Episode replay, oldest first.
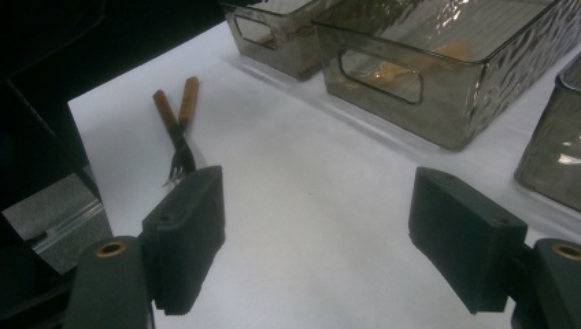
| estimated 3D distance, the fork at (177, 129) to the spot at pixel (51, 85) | 106.0 centimeters |
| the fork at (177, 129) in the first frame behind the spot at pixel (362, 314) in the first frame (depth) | 15.6 centimeters |
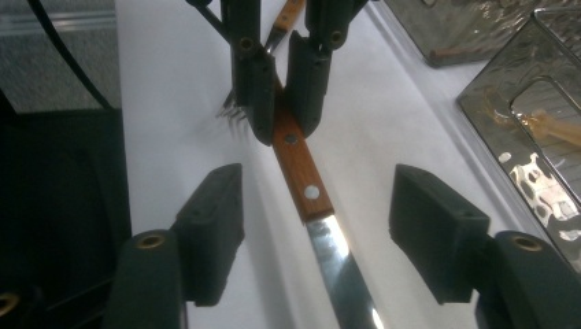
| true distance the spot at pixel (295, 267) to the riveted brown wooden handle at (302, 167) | 6.5 centimeters |
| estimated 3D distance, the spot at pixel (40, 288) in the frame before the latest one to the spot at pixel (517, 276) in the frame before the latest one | 36.7 centimeters |
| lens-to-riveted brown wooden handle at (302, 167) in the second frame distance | 12.4 centimeters |
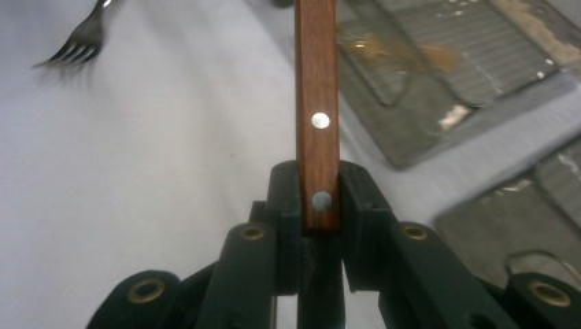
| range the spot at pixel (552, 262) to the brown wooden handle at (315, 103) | 21.9 centimeters |
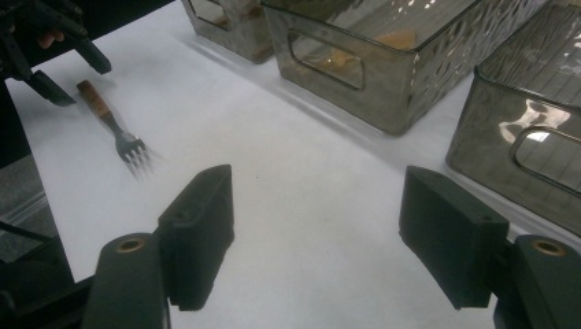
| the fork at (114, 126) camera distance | 31.2 centimeters |
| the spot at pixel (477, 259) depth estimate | 6.9 centimeters |
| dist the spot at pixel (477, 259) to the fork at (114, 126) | 33.9 centimeters |
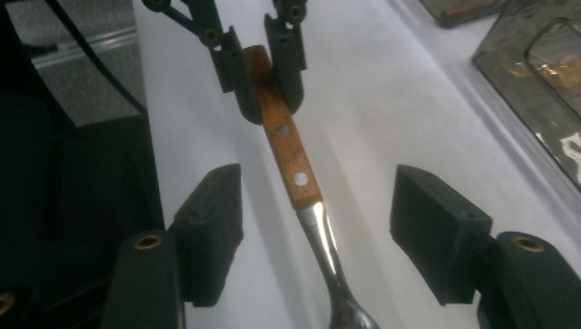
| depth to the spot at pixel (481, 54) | 21.6 centimeters |
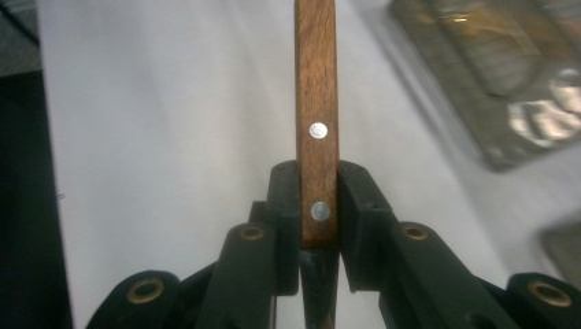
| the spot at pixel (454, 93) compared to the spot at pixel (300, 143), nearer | The spot at pixel (300, 143) |
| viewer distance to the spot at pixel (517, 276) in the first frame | 6.6 centimeters |
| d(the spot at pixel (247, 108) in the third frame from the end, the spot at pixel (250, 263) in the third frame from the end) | 15.6 centimeters |
